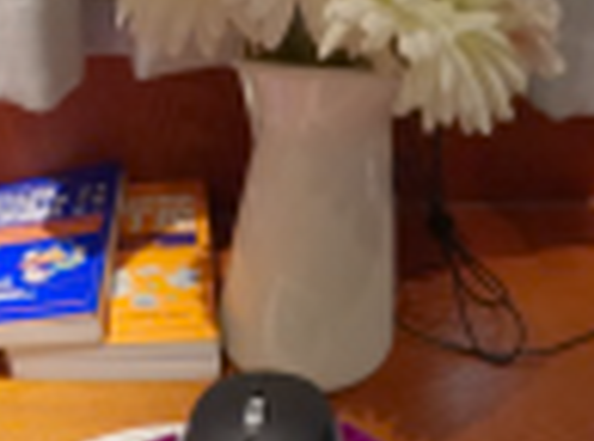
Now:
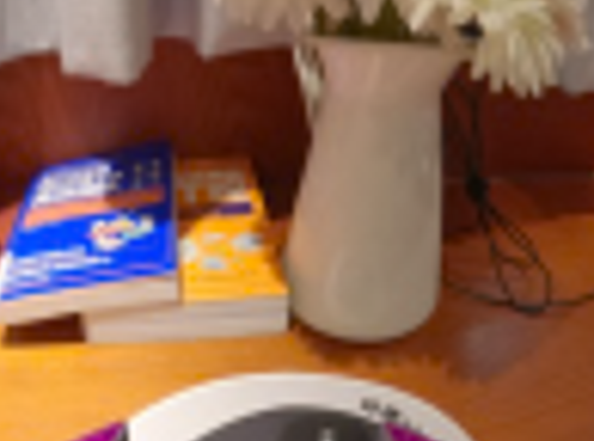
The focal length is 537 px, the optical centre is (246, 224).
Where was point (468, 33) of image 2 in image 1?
[396, 57]
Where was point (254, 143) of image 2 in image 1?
[207, 167]
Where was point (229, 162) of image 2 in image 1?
[181, 186]
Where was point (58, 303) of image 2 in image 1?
out of view
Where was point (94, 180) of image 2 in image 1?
[39, 204]
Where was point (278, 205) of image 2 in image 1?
[223, 236]
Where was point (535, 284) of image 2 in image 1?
[506, 330]
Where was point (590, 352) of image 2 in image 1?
[562, 409]
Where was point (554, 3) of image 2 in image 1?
[512, 17]
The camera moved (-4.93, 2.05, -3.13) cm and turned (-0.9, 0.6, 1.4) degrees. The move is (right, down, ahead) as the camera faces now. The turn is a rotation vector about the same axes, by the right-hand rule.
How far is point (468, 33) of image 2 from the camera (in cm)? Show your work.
Match in image 1: (396, 57)
Lens distortion: too large to triangulate
Depth by eye ≈ 23.6 cm
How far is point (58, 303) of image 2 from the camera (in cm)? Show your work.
Match in image 1: out of view, so can't triangulate
Depth by eye ≈ 35.9 cm
